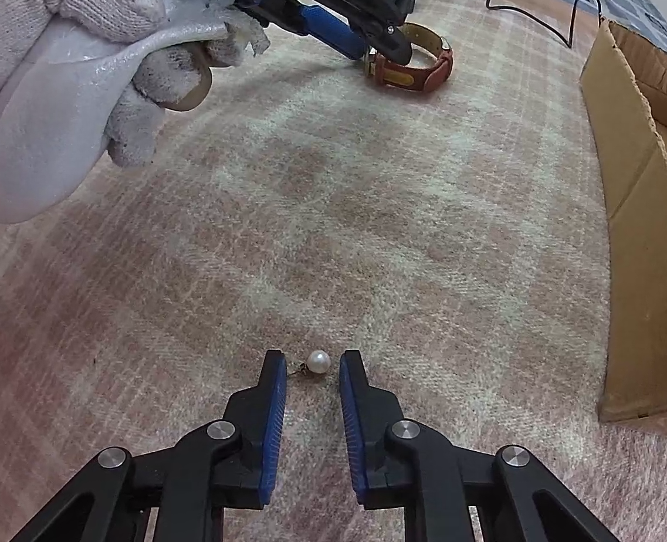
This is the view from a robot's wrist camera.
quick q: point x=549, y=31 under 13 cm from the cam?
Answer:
No.
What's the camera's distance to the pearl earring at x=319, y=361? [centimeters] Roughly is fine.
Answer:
Approx. 13 cm.
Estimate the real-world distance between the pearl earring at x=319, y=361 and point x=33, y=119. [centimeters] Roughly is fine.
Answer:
Approx. 13 cm.
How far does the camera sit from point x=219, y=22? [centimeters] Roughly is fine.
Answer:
Approx. 11 cm.
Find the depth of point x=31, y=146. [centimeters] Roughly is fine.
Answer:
Approx. 8 cm.
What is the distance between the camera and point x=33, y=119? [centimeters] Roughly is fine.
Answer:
Approx. 8 cm.
